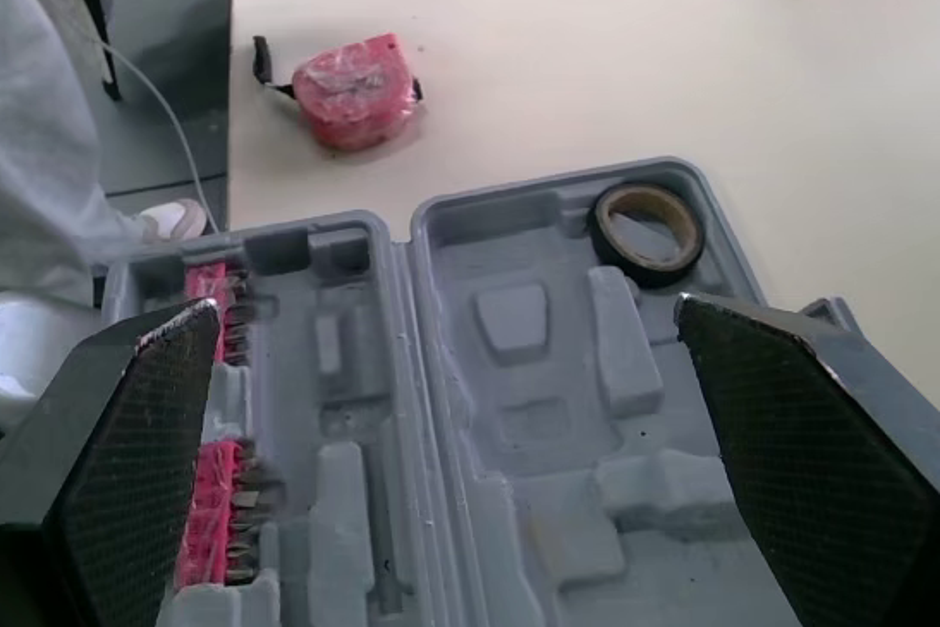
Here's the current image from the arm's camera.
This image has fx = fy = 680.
To tow the tape roll located at (633, 198) closer to the centre of the photo, which side of it should the rope be tied to, left or right?
Left.

Turning the picture 90 degrees clockwise into portrait, which half would hold the tape roll located at (633, 198), the top or bottom?
Bottom.

